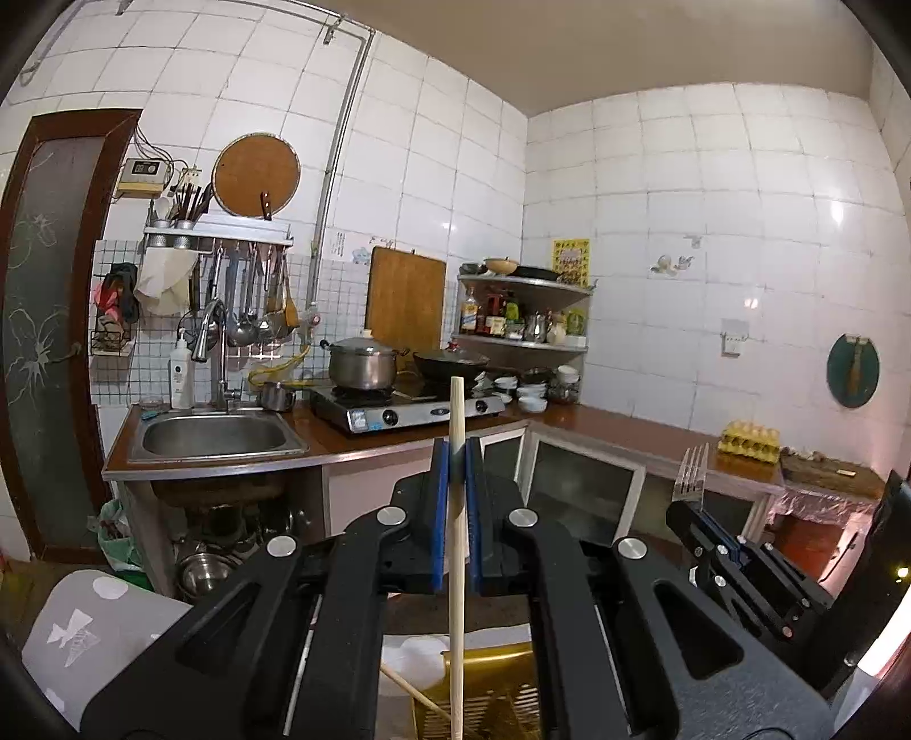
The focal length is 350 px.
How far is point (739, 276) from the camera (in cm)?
124.4
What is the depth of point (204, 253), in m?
0.961
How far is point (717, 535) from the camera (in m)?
0.131
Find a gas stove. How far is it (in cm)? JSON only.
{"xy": [413, 404], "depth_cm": 117.5}
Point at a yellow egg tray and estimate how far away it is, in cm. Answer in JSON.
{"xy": [741, 438], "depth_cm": 104.4}
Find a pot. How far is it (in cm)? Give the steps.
Pixel: (362, 363)
Edge pixels: (328, 370), (407, 352)
Span in the image = sqrt((407 - 328)^2 + (370 - 352)^2) = 81 px
Actual span: about 28.3 cm
Depth = focal length * actual span / span in the image = 350 * 28.3 / 81 = 122.3 cm
